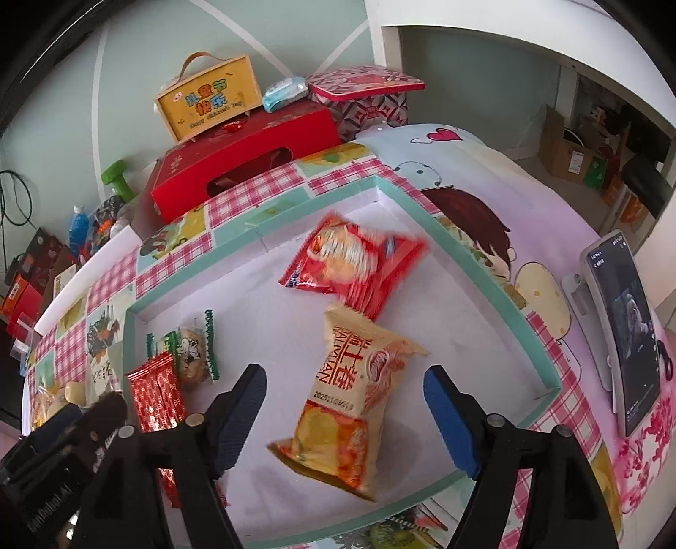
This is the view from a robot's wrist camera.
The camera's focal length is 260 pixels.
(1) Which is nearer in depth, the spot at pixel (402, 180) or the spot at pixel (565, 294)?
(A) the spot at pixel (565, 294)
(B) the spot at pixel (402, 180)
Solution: A
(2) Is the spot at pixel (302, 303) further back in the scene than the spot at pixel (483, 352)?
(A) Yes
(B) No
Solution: A
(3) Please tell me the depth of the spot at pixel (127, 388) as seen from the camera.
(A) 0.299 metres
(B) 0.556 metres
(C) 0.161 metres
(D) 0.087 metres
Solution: C
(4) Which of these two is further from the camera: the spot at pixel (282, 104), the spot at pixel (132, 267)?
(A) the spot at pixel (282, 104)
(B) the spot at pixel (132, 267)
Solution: A
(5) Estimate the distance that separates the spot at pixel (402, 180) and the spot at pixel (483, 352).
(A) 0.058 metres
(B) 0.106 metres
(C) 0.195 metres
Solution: C
